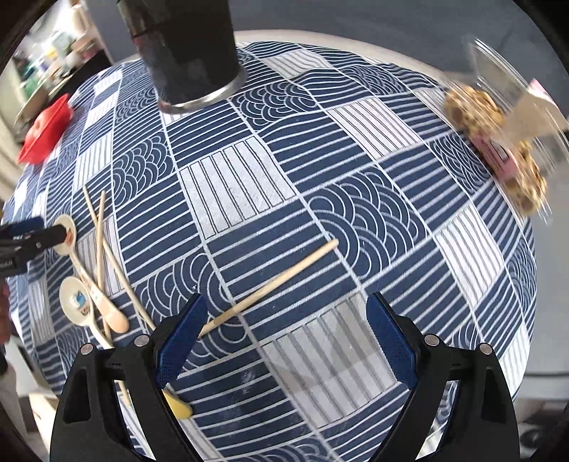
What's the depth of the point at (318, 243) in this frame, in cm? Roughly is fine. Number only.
14

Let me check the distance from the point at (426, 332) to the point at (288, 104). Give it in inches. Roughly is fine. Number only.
9

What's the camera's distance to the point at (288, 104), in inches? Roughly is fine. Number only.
7

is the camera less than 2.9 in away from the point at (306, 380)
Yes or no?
no

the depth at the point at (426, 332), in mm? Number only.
118

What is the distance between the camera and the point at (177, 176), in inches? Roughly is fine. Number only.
6

